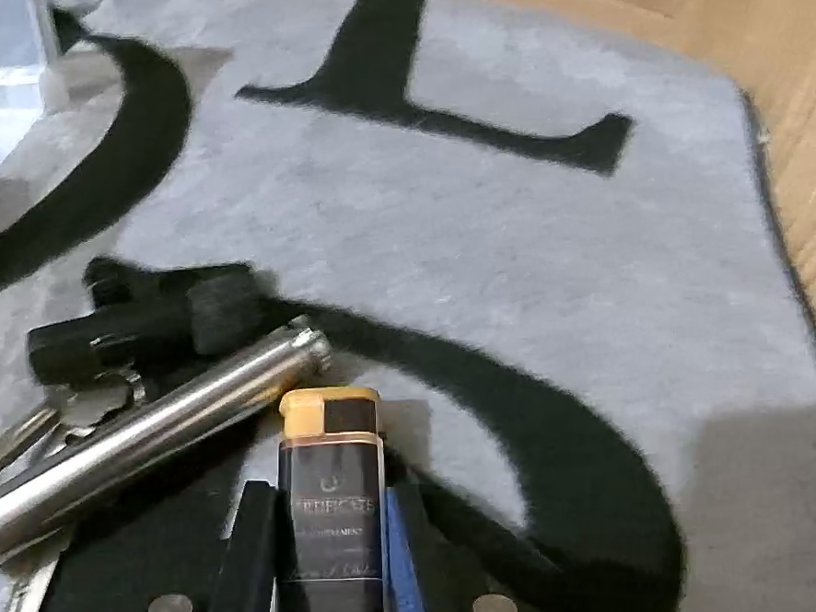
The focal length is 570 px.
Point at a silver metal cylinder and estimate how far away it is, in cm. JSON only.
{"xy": [45, 495], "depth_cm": 11.0}
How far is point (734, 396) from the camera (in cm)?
14.3
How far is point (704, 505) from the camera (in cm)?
12.5
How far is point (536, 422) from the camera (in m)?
0.140
